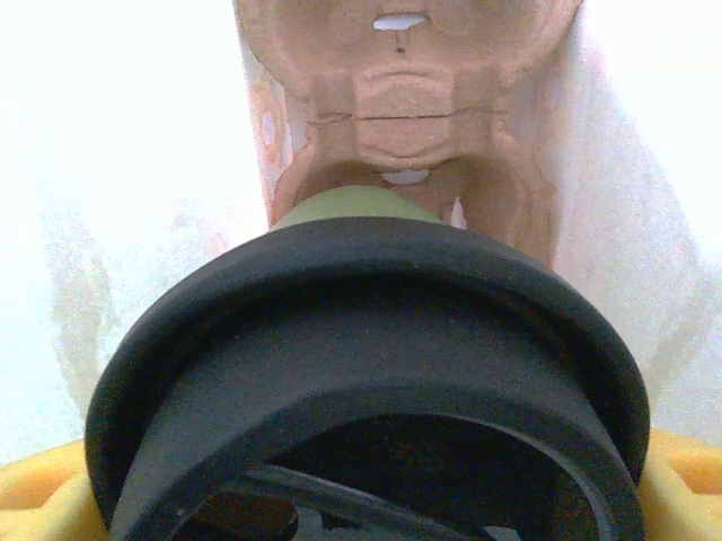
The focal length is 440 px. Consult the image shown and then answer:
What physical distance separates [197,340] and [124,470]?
0.023 meters

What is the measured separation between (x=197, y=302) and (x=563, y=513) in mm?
66

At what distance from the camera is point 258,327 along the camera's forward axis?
69 millimetres

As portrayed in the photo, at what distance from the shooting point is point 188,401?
0.210 feet

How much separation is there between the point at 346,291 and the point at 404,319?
0.011m

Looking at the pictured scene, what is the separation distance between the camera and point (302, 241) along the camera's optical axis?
6.6 cm

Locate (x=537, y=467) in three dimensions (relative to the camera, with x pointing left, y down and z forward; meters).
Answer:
(-0.029, 0.033, 0.073)

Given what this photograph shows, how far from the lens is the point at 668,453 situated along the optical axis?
2.79 inches

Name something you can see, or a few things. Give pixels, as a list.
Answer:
- paper bag (137, 169)
- brown pulp cup carrier (406, 102)

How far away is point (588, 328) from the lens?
0.067 m

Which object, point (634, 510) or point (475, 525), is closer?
point (634, 510)

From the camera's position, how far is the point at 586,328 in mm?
68

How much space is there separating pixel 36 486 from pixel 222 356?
0.033m

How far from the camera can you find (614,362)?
0.069 m

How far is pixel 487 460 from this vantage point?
7.7cm

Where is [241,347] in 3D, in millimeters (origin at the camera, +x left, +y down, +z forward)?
(19, 12, 67)

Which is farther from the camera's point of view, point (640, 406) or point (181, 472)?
point (640, 406)
